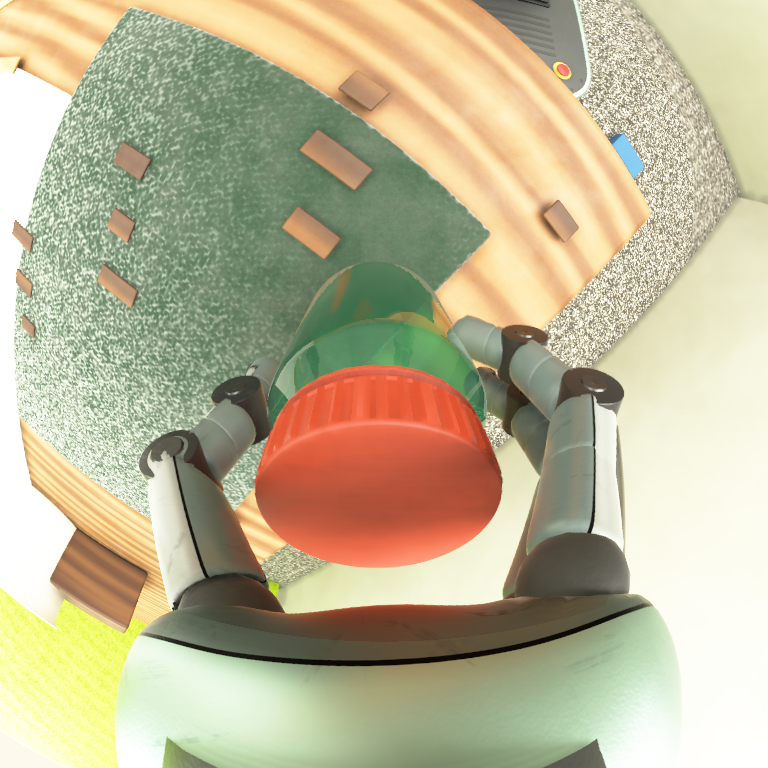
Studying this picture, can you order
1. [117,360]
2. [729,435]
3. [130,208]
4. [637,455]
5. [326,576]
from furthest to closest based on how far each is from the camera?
[326,576], [637,455], [729,435], [117,360], [130,208]

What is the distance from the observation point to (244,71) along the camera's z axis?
0.464ft

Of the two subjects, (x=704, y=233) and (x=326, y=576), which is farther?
(x=326, y=576)

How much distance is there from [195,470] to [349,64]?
26.0 centimetres

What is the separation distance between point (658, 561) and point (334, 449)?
3.171 feet

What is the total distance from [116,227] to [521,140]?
331 mm

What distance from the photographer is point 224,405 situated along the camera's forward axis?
0.310 ft

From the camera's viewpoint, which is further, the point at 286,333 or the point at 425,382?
the point at 286,333

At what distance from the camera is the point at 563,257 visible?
0.753ft

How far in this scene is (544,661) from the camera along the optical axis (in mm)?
22

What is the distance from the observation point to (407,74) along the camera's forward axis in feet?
0.52

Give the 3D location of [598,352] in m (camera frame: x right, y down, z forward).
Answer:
(0.834, -0.122, 1.084)

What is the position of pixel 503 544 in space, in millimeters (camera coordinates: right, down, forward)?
(416, 559, 998)

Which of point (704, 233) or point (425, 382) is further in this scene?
point (704, 233)

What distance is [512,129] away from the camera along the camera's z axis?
17.8 centimetres

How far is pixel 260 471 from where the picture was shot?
0.07m

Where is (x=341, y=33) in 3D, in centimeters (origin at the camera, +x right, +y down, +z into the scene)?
(-3.0, -25.0, 13.6)

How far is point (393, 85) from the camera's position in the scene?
0.531ft

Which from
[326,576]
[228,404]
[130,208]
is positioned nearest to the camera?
[228,404]

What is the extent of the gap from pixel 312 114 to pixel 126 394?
0.32 metres

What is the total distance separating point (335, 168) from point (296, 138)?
1.47 inches

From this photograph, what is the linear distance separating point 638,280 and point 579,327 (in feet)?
1.06

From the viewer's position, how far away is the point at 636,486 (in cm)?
72.4
